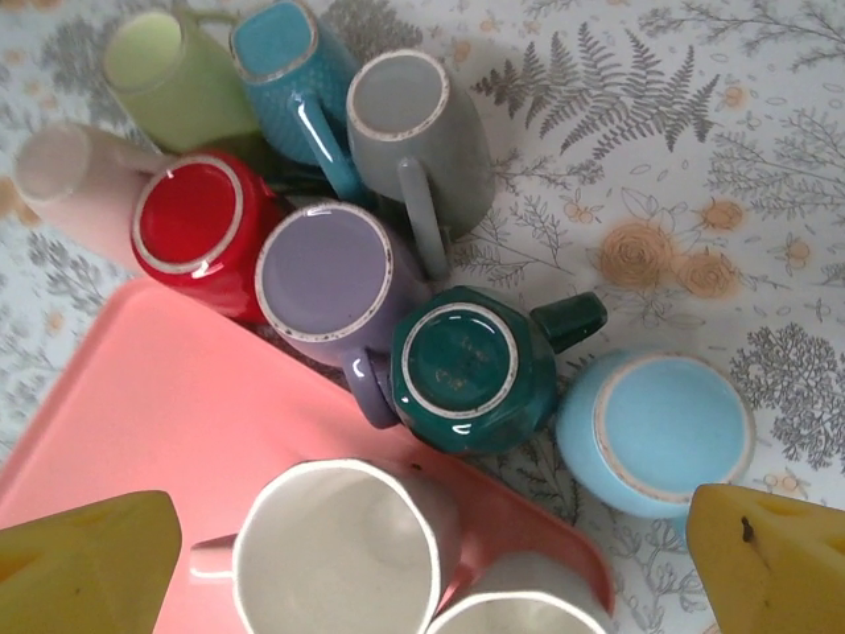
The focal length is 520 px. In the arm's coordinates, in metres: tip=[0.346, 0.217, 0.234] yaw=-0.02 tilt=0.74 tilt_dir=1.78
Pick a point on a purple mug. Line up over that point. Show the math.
Purple mug: pixel (338, 278)
Going straight down, the gripper lands at: (506, 478)
Gap right in the image ≈ -0.071 m
Gap up in the image ≈ 0.098 m
Image right, in the arm's axes = (cos(yaw), sin(yaw)) = (cos(-0.02), sin(-0.02)) = (1.000, -0.020)
Image up, in the arm's axes = (-sin(yaw), cos(yaw)) = (0.020, 1.000)
Move = gap right × image right + gap up × image up = -0.071 × (1.000, -0.020) + 0.098 × (0.020, 1.000) = (-0.069, 0.099) m
Goal = tip + move = (0.346, 0.217) + (-0.069, 0.099) = (0.277, 0.316) m
Distance to move = √((-0.069)² + 0.099²) = 0.121 m
Lined up before the move (within 0.02 m)? 0.121 ≥ 0.02, so no
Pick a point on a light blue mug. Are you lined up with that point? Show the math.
Light blue mug: pixel (655, 425)
Going straight down, the gripper lands at: (506, 478)
Gap right in the image ≈ 0.064 m
Gap up in the image ≈ 0.020 m
Image right, in the arm's axes = (cos(yaw), sin(yaw)) = (cos(-0.02), sin(-0.02)) = (1.000, -0.020)
Image up, in the arm's axes = (-sin(yaw), cos(yaw)) = (0.020, 1.000)
Move = gap right × image right + gap up × image up = 0.064 × (1.000, -0.020) + 0.020 × (0.020, 1.000) = (0.064, 0.019) m
Goal = tip + move = (0.346, 0.217) + (0.064, 0.019) = (0.410, 0.236) m
Distance to move = √(0.064² + 0.019²) = 0.067 m
Lined up (within 0.02 m)? 0.067 ≥ 0.02, so no
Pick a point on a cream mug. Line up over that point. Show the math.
Cream mug: pixel (81, 175)
Going straight down, the gripper lands at: (506, 478)
Gap right in the image ≈ -0.217 m
Gap up in the image ≈ 0.165 m
Image right, in the arm's axes = (cos(yaw), sin(yaw)) = (cos(-0.02), sin(-0.02)) = (1.000, -0.020)
Image up, in the arm's axes = (-sin(yaw), cos(yaw)) = (0.020, 1.000)
Move = gap right × image right + gap up × image up = -0.217 × (1.000, -0.020) + 0.165 × (0.020, 1.000) = (-0.214, 0.169) m
Goal = tip + move = (0.346, 0.217) + (-0.214, 0.169) = (0.132, 0.386) m
Distance to move = √((-0.214)² + 0.169²) = 0.273 m
Lined up before the move (within 0.02 m)? 0.273 ≥ 0.02, so no
